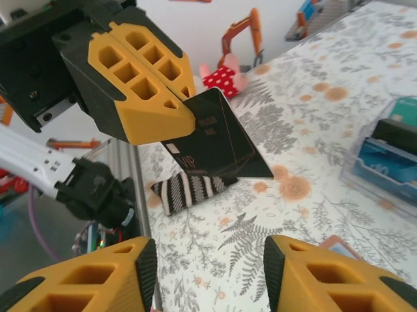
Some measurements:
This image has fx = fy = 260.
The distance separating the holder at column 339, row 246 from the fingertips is 0.282m.
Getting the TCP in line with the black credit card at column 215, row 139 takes 0.003m right and 0.019m up.
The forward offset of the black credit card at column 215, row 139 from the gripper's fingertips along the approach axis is 0.059m.
